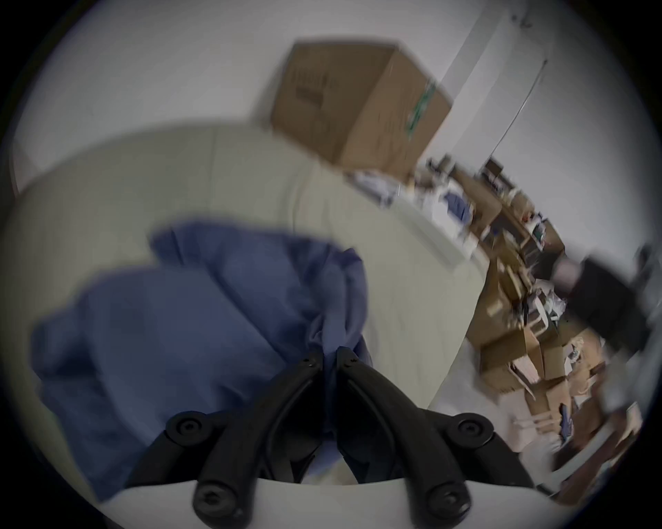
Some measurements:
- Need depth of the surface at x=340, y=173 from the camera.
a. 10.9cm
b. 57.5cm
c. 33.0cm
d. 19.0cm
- b.
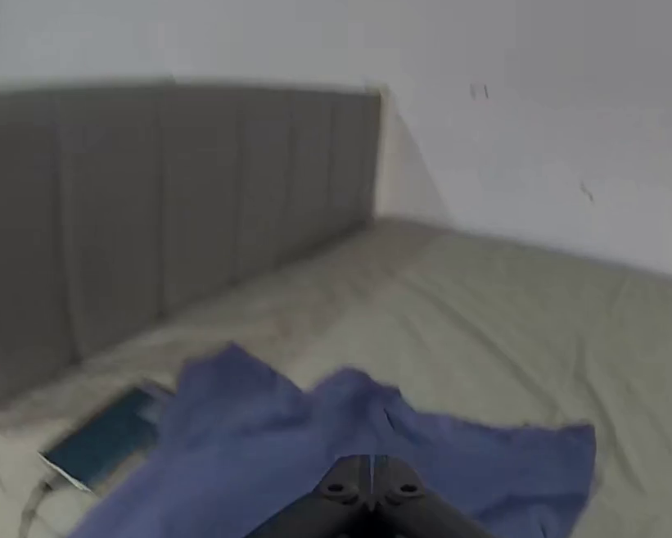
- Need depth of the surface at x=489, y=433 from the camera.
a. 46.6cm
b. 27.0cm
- a.
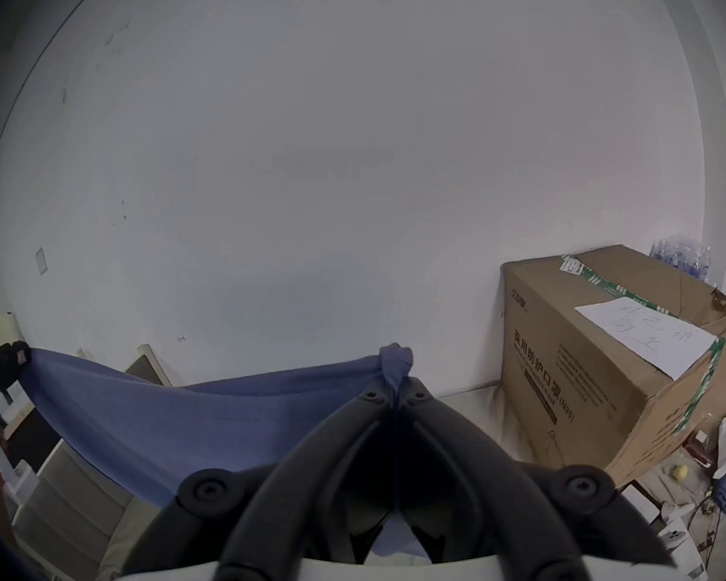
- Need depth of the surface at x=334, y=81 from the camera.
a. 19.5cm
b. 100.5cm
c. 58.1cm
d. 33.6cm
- c.
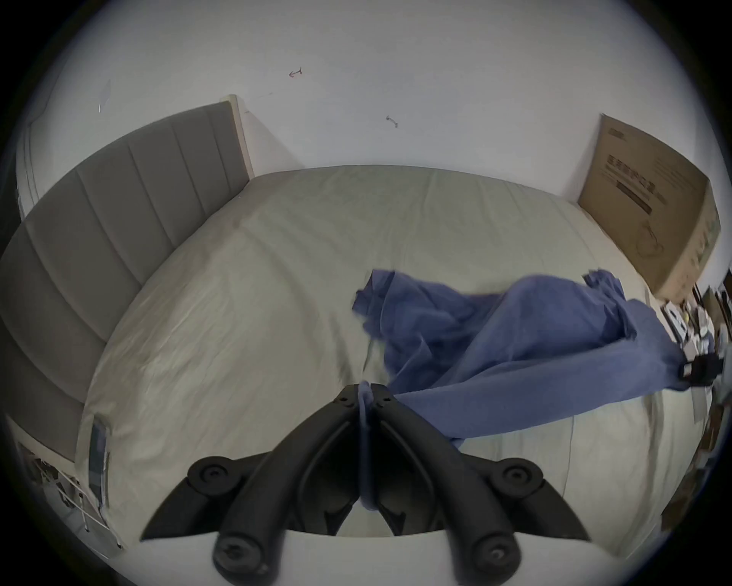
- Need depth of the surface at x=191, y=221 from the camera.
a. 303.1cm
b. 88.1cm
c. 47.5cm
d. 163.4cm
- c.
